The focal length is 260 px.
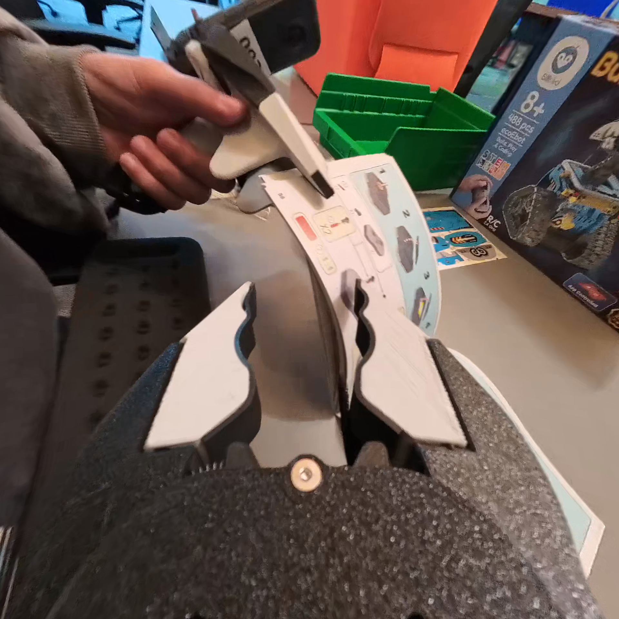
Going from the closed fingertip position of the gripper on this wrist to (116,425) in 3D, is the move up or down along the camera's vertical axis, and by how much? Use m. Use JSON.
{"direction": "down", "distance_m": 0.044}

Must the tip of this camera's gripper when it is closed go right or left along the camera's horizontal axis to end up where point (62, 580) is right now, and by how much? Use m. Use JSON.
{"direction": "left", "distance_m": 0.039}

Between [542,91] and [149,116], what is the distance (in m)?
0.44

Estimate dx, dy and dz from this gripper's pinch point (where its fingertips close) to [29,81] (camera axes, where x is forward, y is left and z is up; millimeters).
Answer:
(15, 179, 132)

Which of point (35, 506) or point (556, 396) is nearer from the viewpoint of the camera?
point (35, 506)

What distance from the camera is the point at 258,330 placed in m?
0.24

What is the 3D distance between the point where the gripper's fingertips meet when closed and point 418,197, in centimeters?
40.2

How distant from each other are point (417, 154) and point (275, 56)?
26.1 centimetres

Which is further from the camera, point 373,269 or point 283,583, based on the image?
point 373,269

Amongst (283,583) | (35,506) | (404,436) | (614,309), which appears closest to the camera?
(283,583)

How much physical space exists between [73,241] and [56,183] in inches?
2.58

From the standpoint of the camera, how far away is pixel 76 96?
17.1 centimetres

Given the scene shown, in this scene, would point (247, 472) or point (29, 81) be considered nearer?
point (247, 472)

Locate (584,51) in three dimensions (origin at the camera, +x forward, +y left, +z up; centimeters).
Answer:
(28.2, -29.8, 28.0)

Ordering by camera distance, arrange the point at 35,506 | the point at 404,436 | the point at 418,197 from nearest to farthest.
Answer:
the point at 404,436, the point at 35,506, the point at 418,197

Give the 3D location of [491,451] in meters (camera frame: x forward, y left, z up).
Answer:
(0.059, -0.041, -0.032)

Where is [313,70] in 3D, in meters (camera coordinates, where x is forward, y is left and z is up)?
(0.631, -0.010, 0.580)

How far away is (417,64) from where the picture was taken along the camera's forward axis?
50.6 cm

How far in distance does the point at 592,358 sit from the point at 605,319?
87mm

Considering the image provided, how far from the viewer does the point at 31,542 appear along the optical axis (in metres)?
0.12

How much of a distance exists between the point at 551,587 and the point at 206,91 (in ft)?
0.78

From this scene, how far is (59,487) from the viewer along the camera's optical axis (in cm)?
13.6

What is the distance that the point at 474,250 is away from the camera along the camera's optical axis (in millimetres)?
388

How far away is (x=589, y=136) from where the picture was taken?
11.77 inches

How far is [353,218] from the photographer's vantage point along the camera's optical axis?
164 millimetres

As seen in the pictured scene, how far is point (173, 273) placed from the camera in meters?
0.23

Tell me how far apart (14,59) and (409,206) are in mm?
276
